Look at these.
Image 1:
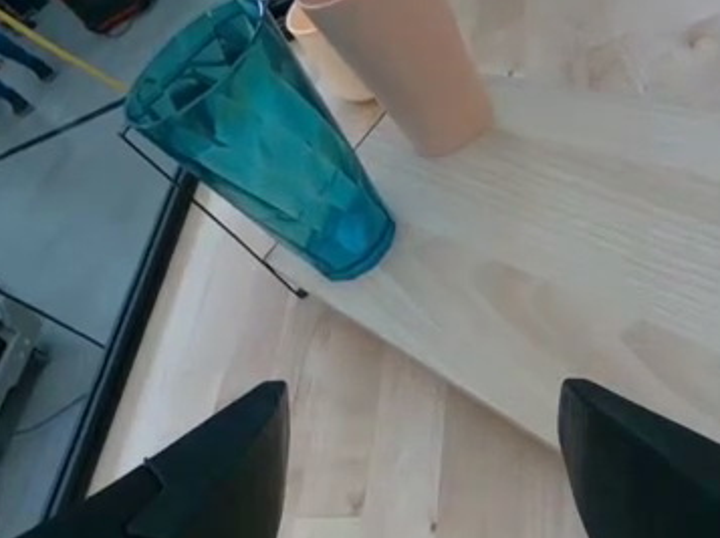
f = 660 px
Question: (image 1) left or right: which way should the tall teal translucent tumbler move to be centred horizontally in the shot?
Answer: right

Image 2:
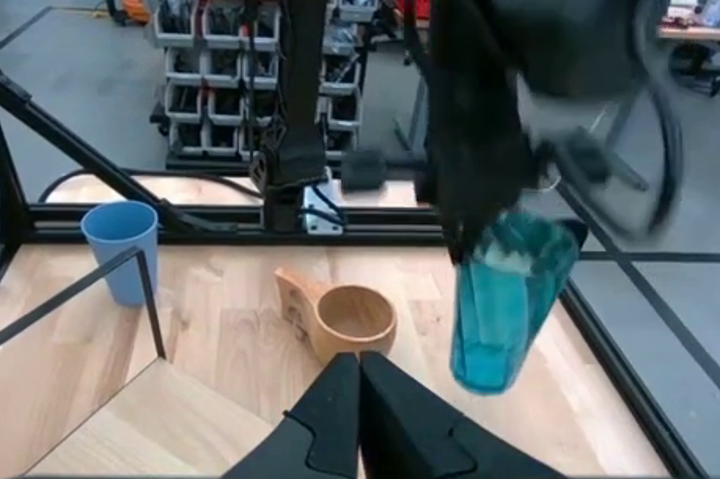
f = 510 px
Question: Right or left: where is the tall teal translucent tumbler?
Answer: right

